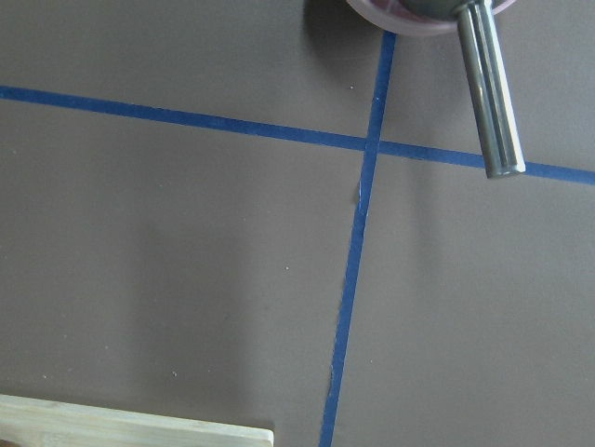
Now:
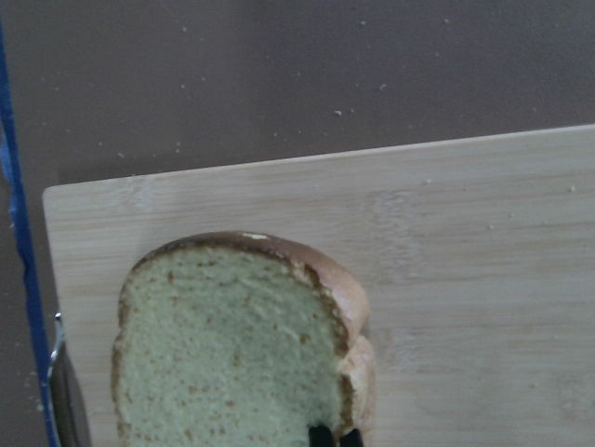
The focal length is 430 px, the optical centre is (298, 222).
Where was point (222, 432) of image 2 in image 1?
out of view
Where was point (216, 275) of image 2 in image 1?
out of view
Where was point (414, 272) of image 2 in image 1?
out of view
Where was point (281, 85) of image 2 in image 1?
[15, 354]
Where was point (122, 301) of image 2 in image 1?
out of view
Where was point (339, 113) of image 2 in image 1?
[44, 376]
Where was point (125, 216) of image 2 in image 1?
out of view
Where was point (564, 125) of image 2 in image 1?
[152, 411]
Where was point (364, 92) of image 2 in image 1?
[59, 370]
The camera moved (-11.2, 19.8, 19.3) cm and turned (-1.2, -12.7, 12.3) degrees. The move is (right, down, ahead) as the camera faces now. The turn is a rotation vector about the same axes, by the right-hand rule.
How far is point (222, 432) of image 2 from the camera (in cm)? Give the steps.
Match in image 1: out of view, so can't triangulate
Depth by eye ≈ 15.7 cm
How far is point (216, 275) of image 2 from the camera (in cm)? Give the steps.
Match in image 1: out of view, so can't triangulate
Depth by eye ≈ 15.1 cm
